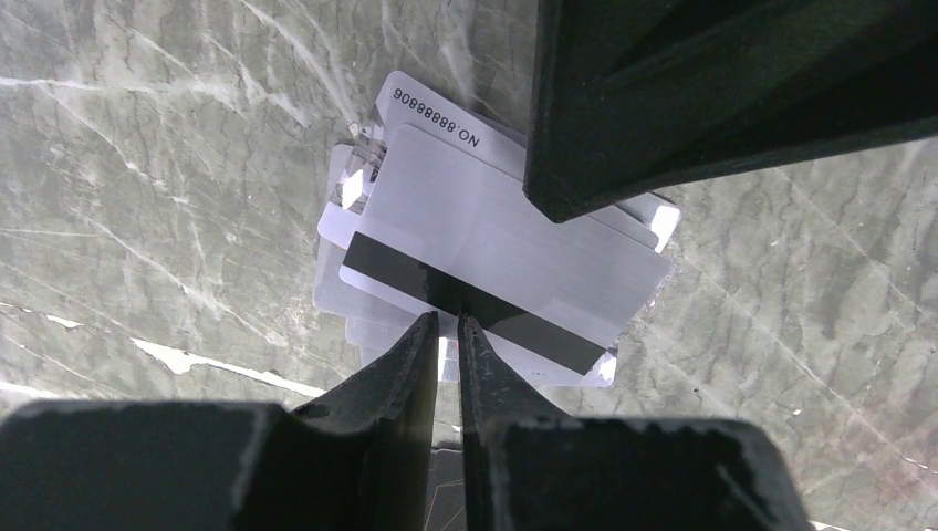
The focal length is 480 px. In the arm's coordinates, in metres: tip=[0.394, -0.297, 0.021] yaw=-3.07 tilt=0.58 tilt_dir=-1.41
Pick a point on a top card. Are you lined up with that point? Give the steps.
Top card: at (488, 267)
Where the gripper would land: (450, 316)
Error right in the image: about 0.012 m
Error up in the image: about 0.018 m
Image right, in the arm's axes = (cos(yaw), sin(yaw)) = (cos(-3.07), sin(-3.07)) = (-0.997, -0.072)
Image up, in the arm's axes = (-sin(yaw), cos(yaw)) = (0.072, -0.997)
Move = error right * image right + error up * image up = 0.012 * (-0.997, -0.072) + 0.018 * (0.072, -0.997) = (-0.011, -0.019) m
Target = tip + move = (0.394, -0.297) + (-0.011, -0.019) = (0.383, -0.316) m
Distance to move = sqrt((-0.011)^2 + (-0.019)^2) = 0.022 m
Lined up (within 0.02 m)? 0.022 >= 0.02, so no
